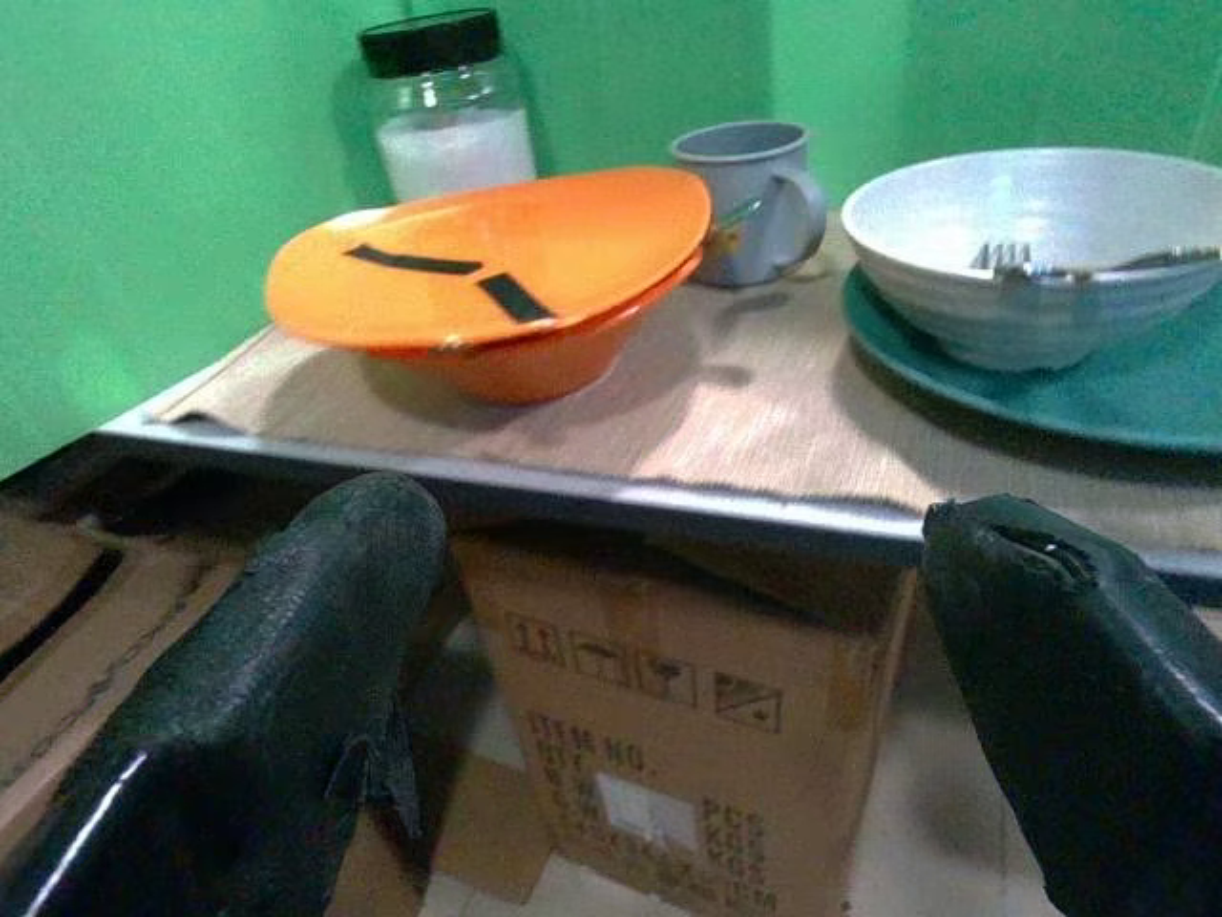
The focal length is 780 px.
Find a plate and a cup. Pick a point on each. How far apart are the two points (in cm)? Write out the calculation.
Plate: pixel (510, 262), depth ≈ 39.2 cm
Cup: pixel (770, 209), depth ≈ 42.7 cm
Gap across the image ≈ 14.3 cm
Depth gap = 42.7 − 39.2 = 3.5 cm
Straight-line distance = √(gap across the image² + depth gap²) = √(14.3² + 3.5²) = 14.7 cm
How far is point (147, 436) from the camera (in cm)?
42.2
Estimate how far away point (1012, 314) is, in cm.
28.4
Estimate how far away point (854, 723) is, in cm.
55.3
